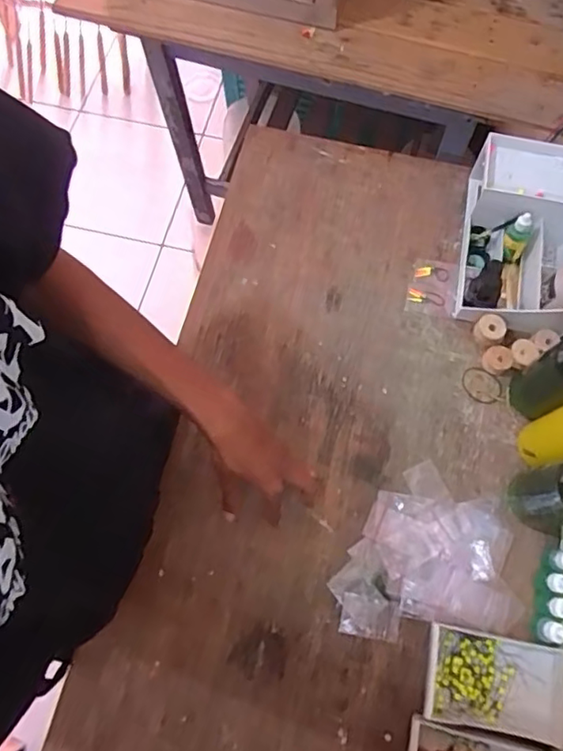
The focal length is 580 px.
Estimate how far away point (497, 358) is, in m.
0.714
